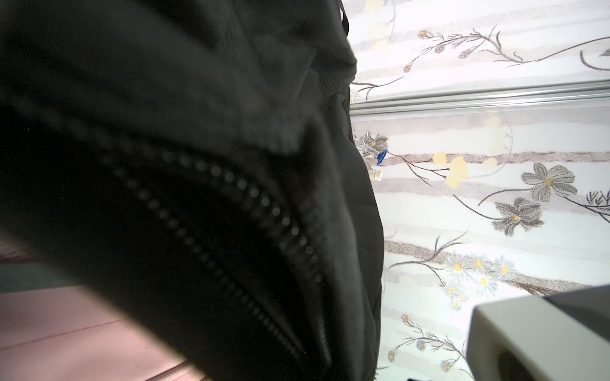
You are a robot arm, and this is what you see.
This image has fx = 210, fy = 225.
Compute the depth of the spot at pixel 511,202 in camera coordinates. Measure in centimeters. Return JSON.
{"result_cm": 54.4}

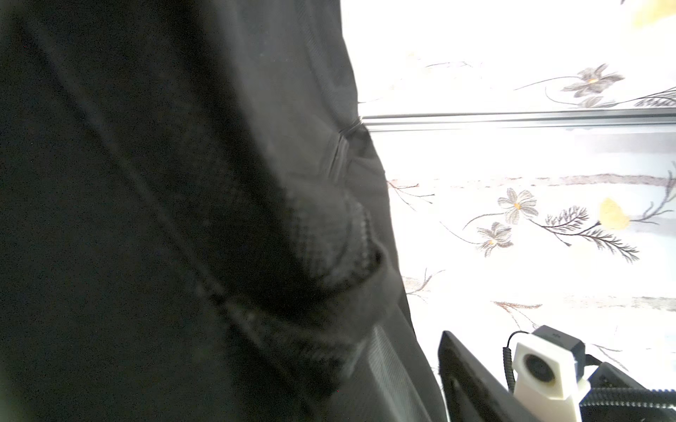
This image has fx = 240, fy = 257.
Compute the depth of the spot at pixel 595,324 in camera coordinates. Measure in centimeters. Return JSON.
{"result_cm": 56.6}

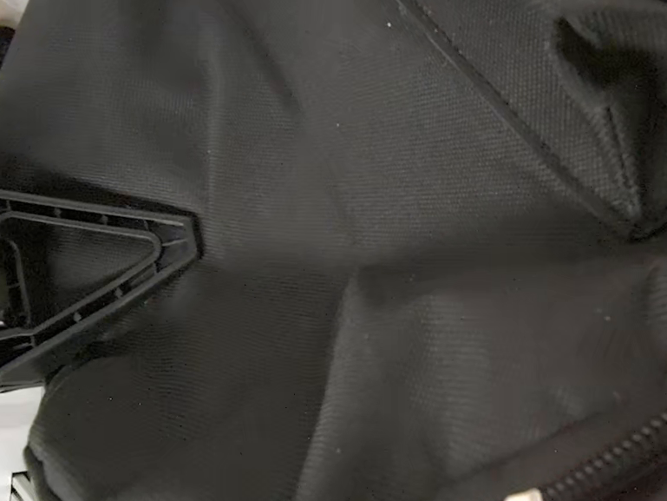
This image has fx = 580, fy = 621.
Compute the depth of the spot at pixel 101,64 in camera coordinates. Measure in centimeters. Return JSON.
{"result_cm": 21.6}

